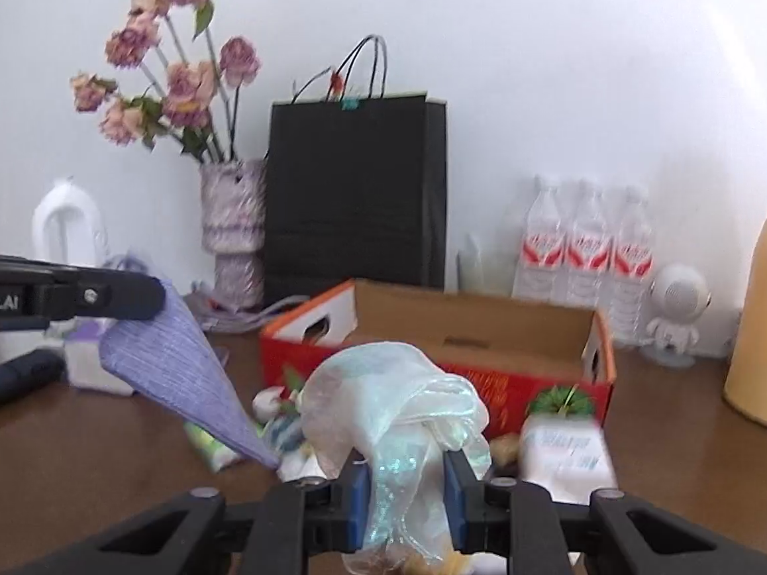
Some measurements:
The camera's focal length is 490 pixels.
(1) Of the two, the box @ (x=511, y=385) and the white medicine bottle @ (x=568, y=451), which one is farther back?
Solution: The box lies farther out.
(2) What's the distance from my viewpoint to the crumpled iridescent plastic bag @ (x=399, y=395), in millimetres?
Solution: Maybe 152 mm.
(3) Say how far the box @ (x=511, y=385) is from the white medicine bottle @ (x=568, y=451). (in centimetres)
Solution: I get 8.4 cm.
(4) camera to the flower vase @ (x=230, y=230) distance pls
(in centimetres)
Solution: It's roughly 72.8 cm from the lens.
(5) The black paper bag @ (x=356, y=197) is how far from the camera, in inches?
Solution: It's 25.5 in away.
